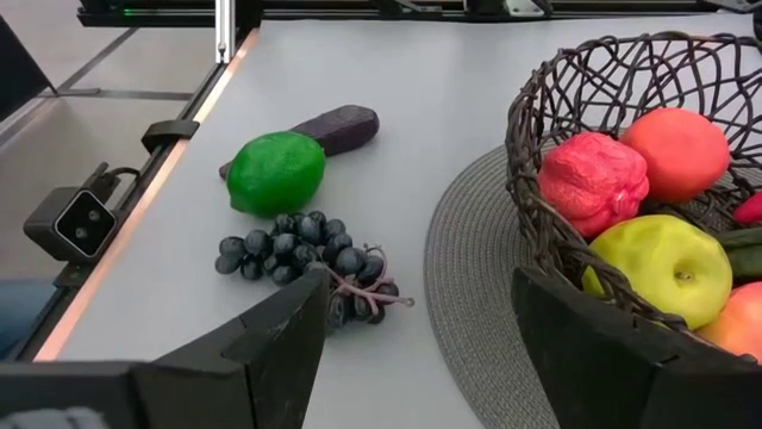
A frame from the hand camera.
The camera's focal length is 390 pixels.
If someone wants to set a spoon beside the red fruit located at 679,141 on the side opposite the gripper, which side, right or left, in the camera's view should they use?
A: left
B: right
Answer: B: right
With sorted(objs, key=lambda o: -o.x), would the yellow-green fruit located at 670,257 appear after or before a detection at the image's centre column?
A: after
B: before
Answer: B: before
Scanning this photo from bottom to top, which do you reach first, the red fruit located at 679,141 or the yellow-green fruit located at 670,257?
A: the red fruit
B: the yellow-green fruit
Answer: B: the yellow-green fruit
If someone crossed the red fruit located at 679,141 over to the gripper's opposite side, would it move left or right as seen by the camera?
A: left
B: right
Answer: A: left
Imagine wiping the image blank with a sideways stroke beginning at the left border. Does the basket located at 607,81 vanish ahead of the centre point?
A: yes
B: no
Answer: B: no
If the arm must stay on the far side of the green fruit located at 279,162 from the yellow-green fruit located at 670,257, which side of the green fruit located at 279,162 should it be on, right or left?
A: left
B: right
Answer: A: left
